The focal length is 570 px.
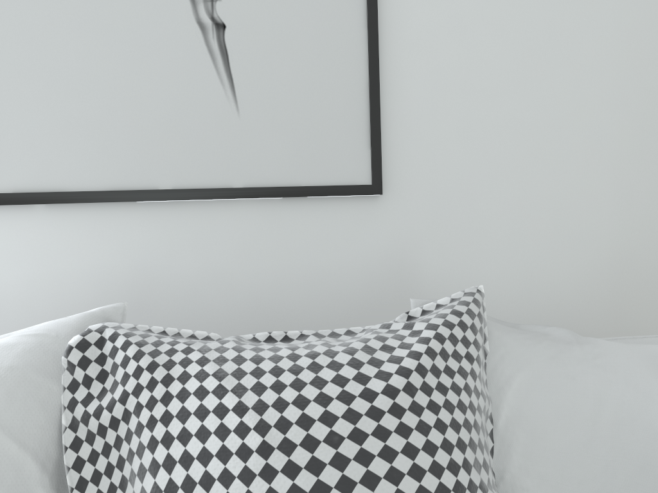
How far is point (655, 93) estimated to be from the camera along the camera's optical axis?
1253 mm

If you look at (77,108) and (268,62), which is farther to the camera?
(268,62)

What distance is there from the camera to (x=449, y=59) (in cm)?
113

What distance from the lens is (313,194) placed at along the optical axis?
1.06 m

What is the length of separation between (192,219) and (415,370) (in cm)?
55

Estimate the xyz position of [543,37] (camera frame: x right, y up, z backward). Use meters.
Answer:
(0.44, 0.43, -1.18)

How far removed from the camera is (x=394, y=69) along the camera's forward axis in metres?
1.10

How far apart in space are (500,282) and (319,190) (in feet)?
1.41

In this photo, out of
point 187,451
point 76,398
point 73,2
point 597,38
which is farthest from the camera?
point 597,38

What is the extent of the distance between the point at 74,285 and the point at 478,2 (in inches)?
36.7

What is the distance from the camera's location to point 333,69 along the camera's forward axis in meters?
1.06

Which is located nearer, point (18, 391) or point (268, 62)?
point (18, 391)

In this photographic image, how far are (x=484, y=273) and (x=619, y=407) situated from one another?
501mm

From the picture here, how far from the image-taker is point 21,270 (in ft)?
3.13

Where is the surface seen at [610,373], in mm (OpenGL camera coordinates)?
(356, -161, -722)

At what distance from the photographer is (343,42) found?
1.06 m

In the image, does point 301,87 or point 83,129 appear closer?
point 83,129

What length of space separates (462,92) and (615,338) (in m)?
0.54

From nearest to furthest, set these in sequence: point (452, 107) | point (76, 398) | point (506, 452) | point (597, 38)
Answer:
point (76, 398), point (506, 452), point (452, 107), point (597, 38)

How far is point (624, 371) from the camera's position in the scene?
725mm

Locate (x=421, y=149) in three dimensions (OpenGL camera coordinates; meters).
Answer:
(0.18, 0.19, -1.12)

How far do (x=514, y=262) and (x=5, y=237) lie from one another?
3.14 feet

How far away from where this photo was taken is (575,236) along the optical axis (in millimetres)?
1222
